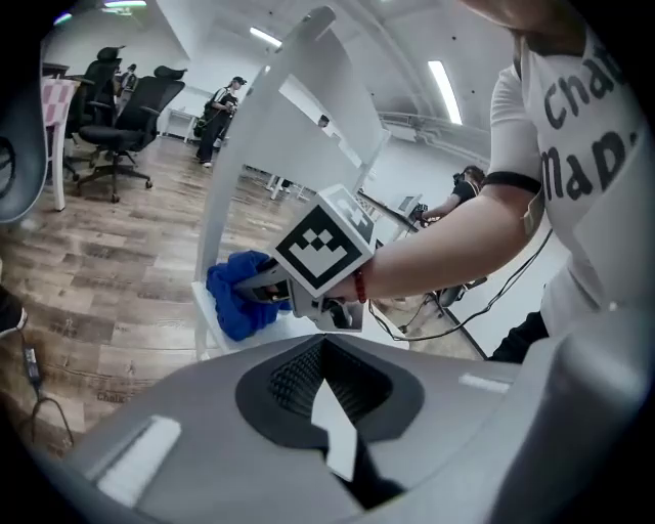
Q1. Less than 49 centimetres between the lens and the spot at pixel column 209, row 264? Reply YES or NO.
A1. YES

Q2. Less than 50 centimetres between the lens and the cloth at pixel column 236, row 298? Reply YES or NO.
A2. YES

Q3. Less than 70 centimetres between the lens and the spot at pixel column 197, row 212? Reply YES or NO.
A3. NO

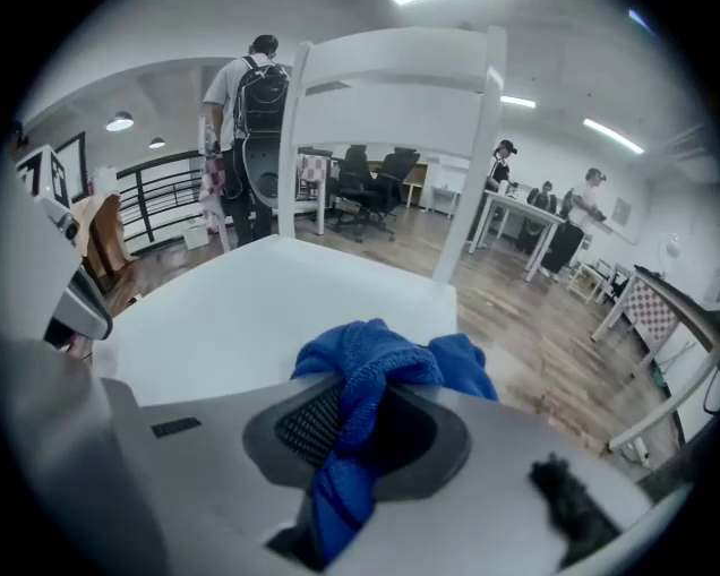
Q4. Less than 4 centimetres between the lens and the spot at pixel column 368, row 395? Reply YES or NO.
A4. NO

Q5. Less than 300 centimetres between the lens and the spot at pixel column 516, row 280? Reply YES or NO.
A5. YES

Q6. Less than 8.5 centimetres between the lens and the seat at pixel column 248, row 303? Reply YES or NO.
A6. NO

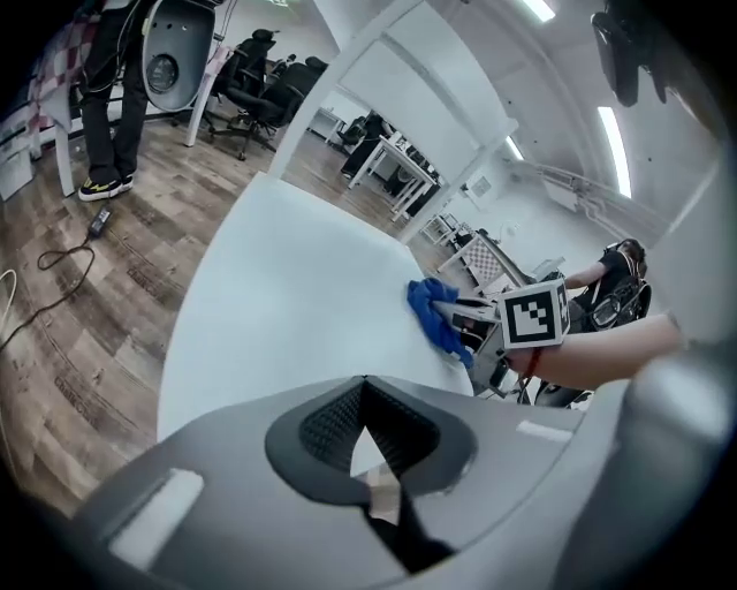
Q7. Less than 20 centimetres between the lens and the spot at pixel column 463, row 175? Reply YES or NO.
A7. NO

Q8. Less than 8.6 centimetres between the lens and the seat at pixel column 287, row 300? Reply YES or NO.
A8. NO

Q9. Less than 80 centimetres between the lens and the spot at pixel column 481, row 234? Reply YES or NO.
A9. NO

